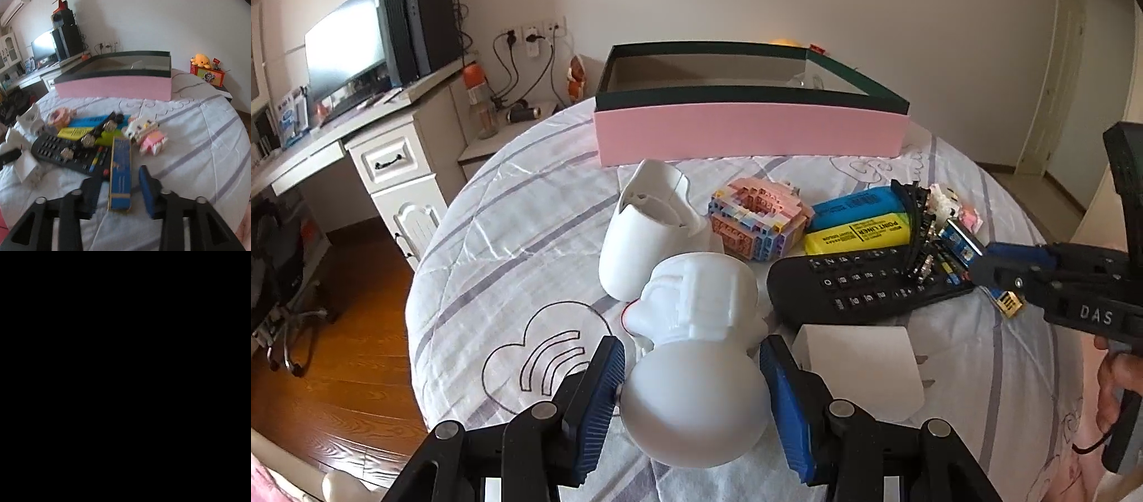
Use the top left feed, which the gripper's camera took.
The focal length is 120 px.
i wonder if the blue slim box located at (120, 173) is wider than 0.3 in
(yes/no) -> Yes.
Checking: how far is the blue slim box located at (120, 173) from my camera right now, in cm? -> 10.7
